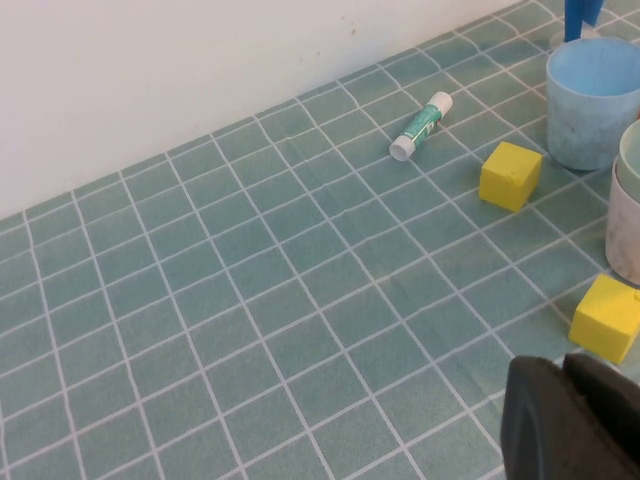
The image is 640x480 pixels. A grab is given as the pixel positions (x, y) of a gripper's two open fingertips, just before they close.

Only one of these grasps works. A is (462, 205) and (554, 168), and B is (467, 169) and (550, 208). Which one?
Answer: B

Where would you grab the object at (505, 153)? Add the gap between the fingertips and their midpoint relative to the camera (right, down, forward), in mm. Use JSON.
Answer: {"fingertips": [[476, 175], [543, 198]], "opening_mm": 58, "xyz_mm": [153, -49, 500]}

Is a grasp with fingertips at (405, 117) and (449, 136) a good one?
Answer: Yes

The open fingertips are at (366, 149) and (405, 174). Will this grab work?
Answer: No

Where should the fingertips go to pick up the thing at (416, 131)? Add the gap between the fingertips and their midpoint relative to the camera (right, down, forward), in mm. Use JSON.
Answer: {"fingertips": [[406, 123], [442, 136]], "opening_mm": 40, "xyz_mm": [95, -109, 570]}

